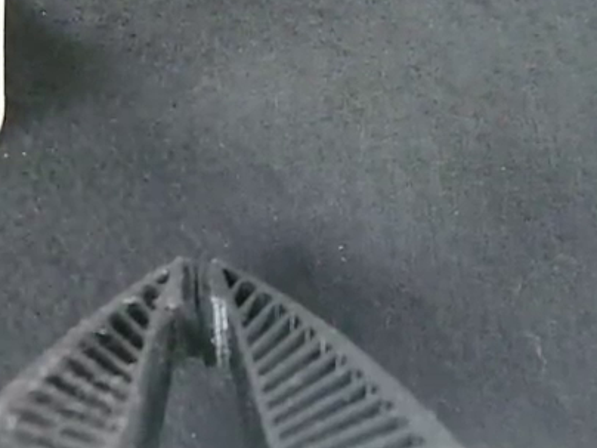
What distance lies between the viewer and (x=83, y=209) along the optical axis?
16.0cm

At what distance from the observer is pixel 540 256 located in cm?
18.9

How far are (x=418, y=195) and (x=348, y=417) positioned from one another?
100 millimetres

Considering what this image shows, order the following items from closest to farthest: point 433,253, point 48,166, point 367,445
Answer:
1. point 367,445
2. point 48,166
3. point 433,253

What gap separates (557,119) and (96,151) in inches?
5.23

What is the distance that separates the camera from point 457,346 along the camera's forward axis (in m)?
0.175

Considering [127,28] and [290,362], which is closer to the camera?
[290,362]

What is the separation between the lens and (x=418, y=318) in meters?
0.175

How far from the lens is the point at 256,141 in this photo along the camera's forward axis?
17.7cm

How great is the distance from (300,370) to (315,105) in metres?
0.096

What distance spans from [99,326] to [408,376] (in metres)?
0.087

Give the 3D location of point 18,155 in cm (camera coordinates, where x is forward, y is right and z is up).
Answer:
(16.0, -6.8, 1.7)

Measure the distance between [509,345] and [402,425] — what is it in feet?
0.306

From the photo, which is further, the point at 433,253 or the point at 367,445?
the point at 433,253

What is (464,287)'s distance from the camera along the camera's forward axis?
18.0 cm

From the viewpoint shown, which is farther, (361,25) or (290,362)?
(361,25)

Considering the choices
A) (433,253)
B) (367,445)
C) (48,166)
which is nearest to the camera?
(367,445)

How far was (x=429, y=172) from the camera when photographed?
0.187 m

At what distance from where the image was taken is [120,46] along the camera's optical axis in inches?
6.85

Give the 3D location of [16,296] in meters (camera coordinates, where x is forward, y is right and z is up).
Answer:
(0.151, -0.065, -0.017)

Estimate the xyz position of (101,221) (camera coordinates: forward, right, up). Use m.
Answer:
(0.161, -0.048, 0.001)

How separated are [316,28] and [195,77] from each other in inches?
1.55

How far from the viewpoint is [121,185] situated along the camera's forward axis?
0.164 meters
